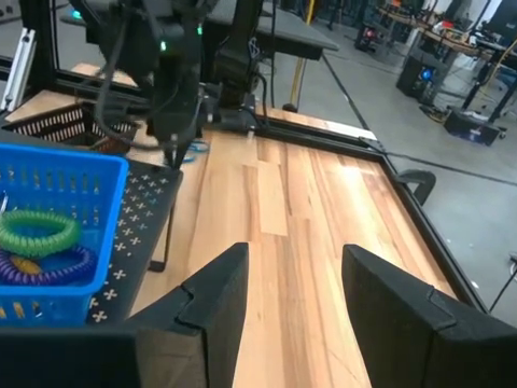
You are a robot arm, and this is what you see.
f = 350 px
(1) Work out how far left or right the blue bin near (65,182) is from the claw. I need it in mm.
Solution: Left by 146 mm
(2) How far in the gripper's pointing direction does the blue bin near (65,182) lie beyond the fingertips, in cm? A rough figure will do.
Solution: 12 cm
